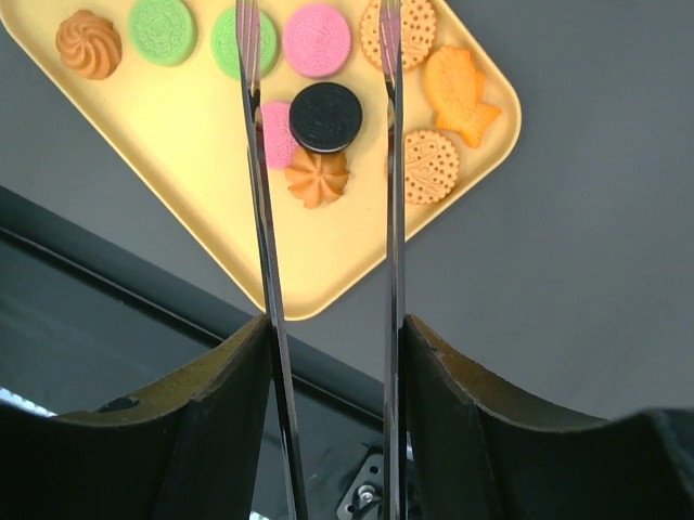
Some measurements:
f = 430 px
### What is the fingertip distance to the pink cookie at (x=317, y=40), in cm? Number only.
20.0

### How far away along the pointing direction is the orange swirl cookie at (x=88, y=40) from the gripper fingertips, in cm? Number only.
20.7

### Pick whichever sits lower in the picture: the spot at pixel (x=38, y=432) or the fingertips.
The spot at pixel (x=38, y=432)

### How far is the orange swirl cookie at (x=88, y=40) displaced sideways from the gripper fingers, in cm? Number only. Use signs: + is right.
-16.4

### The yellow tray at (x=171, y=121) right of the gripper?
No

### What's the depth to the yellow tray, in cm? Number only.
29.3

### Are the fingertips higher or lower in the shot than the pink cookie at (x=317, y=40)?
Lower

